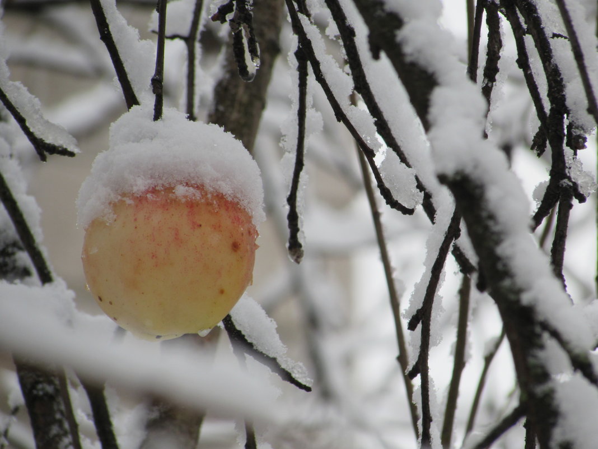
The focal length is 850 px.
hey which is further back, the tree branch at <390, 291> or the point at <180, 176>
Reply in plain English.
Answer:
Between the point at <180, 176> and the tree branch at <390, 291>, the one that lies farther from the camera is the tree branch at <390, 291>.
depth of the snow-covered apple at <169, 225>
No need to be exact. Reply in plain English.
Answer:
In this image, the depth of the snow-covered apple at <169, 225> is roughly 32 centimetres.
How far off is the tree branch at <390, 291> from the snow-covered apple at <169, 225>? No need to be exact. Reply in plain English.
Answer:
The distance separating the snow-covered apple at <169, 225> and the tree branch at <390, 291> is roughly 12 centimetres.
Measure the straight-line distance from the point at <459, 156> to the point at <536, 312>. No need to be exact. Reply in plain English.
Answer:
The estimated distance from the point at <536, 312> to the point at <459, 156> is 5 centimetres.
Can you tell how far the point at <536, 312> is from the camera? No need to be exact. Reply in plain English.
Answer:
The distance from the camera to the point at <536, 312> is 23 centimetres.
